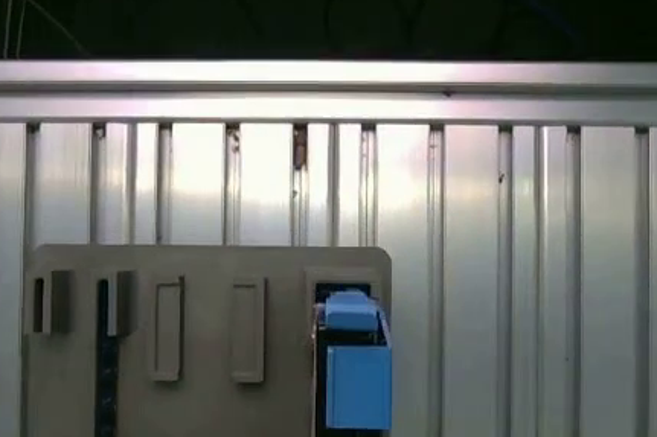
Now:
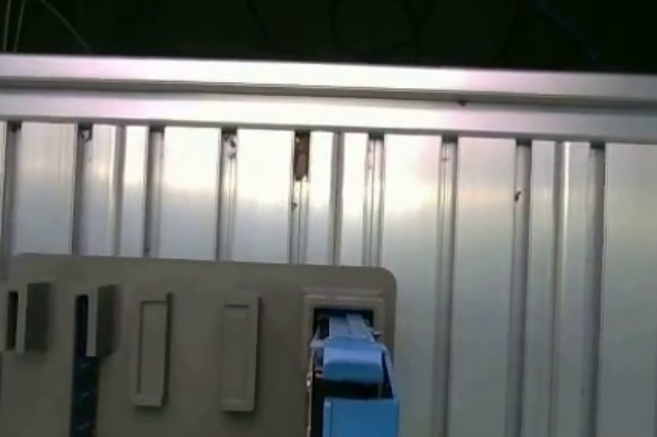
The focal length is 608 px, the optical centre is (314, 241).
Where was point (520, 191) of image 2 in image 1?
[503, 174]
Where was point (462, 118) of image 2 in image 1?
[448, 107]
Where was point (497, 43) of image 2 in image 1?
[487, 38]
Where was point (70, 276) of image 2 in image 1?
[90, 263]
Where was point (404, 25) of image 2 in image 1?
[396, 23]
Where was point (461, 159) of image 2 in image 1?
[447, 145]
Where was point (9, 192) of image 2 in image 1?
[30, 189]
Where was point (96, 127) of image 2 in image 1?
[109, 125]
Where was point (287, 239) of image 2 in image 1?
[289, 225]
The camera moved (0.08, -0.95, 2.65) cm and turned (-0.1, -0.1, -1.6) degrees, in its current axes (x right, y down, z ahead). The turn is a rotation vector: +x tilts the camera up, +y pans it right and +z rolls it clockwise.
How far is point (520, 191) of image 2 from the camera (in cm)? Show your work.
Match in image 1: (503, 174)
Lens distortion: small
Without the rotation = (503, 174) rotated by (0.1, 0.1, 1.6) degrees = (506, 178)
Disparity in x = 506 - 520 = -14 px
Pixels from centre = 506 - 314 = 192 px
Depth = (focal length × move right - pixels from centre × move ahead) / disparity = (608 × 0.08 - 192 × 2.65) / (-14) = (48.64 - 508.8) / (-14) = -460.16 / (-14) = 32.9 cm
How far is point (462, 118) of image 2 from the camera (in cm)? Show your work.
Match in image 1: (448, 107)
Lens distortion: small
Without the rotation = (448, 107) rotated by (0.1, 0.1, 1.6) degrees = (453, 110)
Disparity in x = 453 - 462 = -9 px, too small to triangulate
Depth by eye ≈ 32.9 cm
